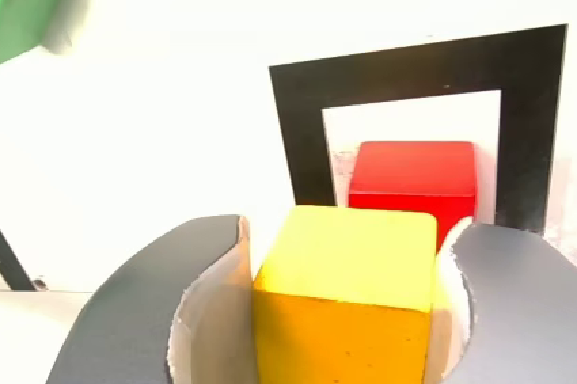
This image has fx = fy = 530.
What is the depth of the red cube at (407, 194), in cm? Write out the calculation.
True size ≈ 3.8 cm
Opposite edges: (349, 194), (475, 194)
Apparent size = 475 - 349 = 126 px
Distance from the camera = focal length × true size / apparent size = 530 × 3.8 / 126 = 16.0 cm
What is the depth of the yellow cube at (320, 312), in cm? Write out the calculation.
True size ≈ 3.6 cm
Opposite edges: (253, 308), (428, 320)
Apparent size = √((428 - 253)² + (320 - 308)²) = 175 px
Distance from the camera = focal length × true size / apparent size = 530 × 3.6 / 175 = 10.9 cm
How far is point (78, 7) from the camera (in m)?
0.202
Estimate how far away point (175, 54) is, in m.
0.203
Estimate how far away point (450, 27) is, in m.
0.172
